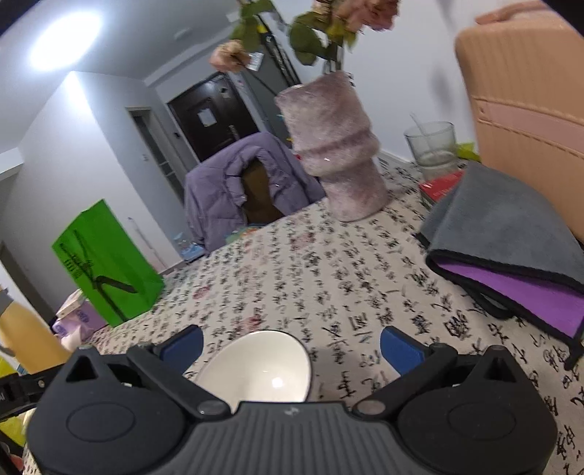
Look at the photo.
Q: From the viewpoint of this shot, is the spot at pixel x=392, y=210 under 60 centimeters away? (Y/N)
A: Y
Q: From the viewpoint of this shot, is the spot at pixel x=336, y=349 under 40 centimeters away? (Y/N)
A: Y
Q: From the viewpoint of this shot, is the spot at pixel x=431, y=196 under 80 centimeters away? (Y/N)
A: Y
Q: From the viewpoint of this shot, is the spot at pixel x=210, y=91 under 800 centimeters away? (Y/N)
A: Y
